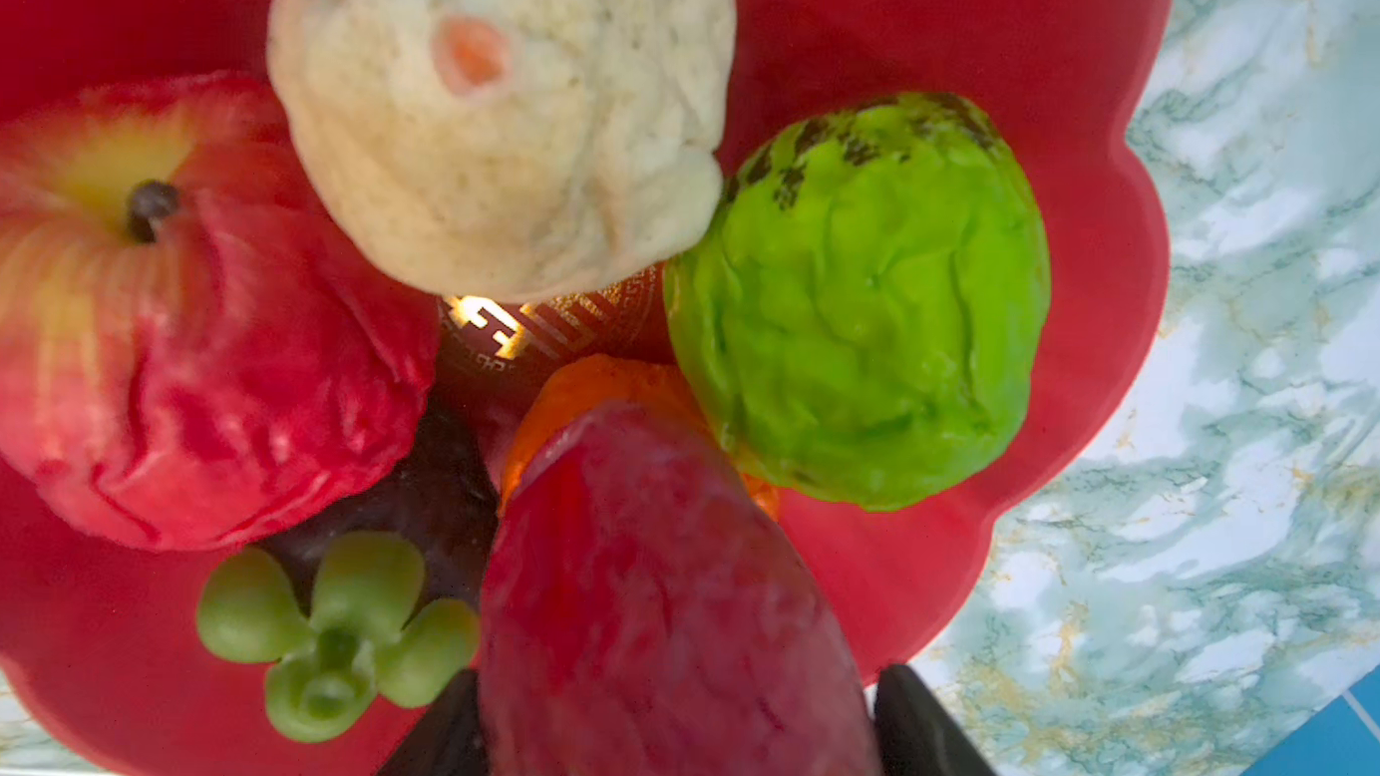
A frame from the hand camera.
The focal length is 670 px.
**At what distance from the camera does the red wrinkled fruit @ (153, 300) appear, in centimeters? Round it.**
Depth: 9 cm.

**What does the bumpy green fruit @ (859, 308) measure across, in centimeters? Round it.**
6 cm, roughly.

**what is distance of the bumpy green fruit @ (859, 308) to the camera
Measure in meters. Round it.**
Depth: 0.10 m.

